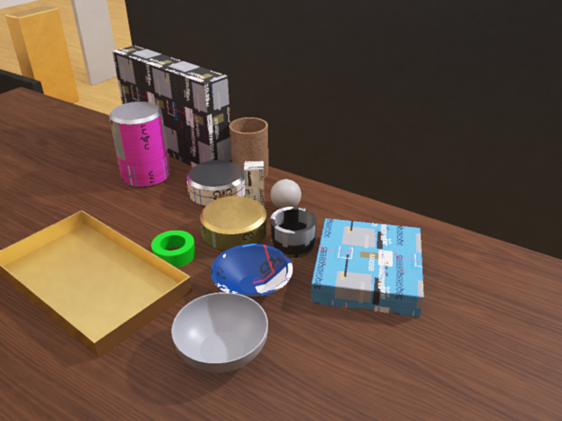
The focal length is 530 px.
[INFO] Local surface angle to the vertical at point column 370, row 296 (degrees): 0 deg
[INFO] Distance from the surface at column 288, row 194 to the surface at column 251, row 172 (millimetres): 58mm
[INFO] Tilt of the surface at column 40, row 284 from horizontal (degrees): 0 deg
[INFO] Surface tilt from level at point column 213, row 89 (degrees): 90 deg
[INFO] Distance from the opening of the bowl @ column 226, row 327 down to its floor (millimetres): 32mm
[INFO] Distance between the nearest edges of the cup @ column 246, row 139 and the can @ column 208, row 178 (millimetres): 5mm
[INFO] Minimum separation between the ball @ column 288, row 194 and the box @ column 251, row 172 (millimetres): 9mm
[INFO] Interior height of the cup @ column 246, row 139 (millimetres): 73mm
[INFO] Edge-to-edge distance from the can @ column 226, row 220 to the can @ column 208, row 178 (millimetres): 21mm
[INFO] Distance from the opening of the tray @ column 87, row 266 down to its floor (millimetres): 21mm
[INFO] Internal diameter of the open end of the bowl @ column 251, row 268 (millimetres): 84mm
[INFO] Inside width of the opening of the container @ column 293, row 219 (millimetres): 47mm
